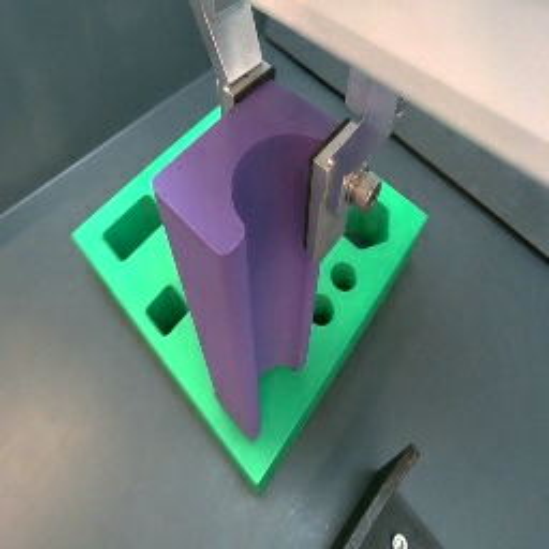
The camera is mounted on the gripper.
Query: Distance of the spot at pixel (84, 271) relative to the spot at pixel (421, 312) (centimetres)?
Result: It's about 33.7 cm.
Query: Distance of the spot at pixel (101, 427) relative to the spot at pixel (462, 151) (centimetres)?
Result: It's about 41.7 cm.
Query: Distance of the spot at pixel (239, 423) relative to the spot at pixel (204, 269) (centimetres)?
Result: It's about 13.0 cm.
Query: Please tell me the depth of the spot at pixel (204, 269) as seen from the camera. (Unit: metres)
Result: Roughly 0.110 m from the viewpoint.
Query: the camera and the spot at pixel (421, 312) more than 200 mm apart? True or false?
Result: true
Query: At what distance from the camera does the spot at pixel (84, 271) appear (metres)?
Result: Estimated at 0.341 m.
